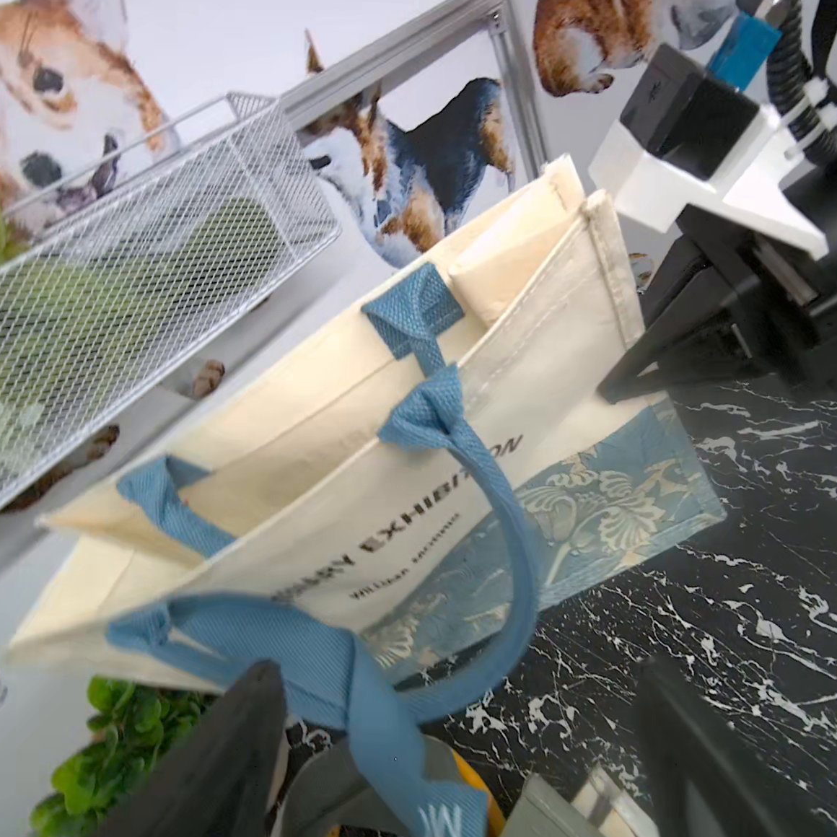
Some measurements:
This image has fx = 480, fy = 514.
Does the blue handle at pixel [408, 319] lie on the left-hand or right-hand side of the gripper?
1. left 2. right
1. left
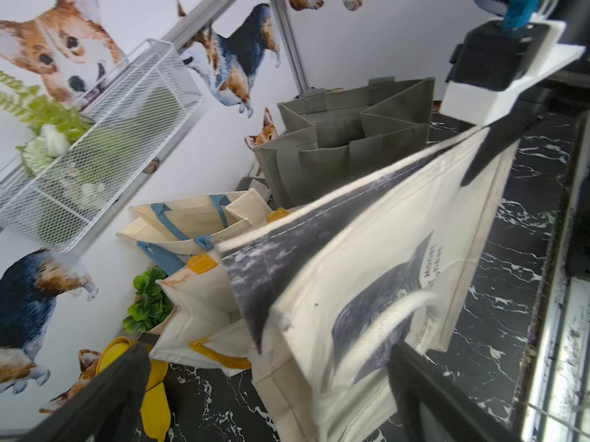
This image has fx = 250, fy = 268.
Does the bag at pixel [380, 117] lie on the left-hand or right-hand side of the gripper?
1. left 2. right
2. right
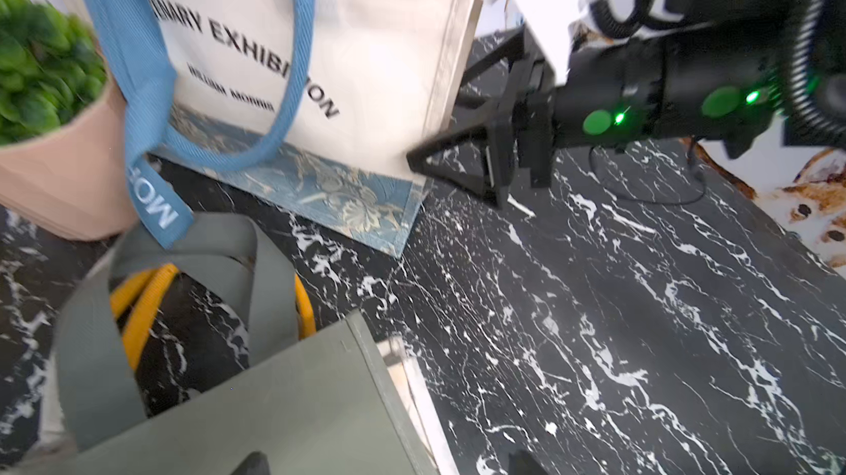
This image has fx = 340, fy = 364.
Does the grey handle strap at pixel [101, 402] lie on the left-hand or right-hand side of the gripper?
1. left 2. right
1. left
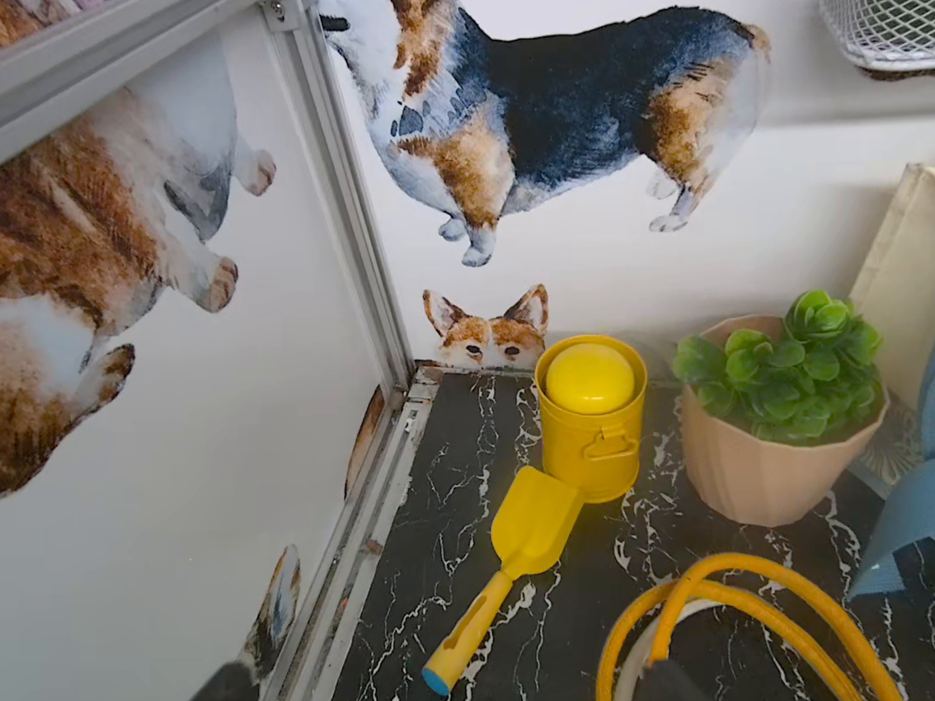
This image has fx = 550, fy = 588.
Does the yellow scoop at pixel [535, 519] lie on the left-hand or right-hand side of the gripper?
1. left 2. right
2. right
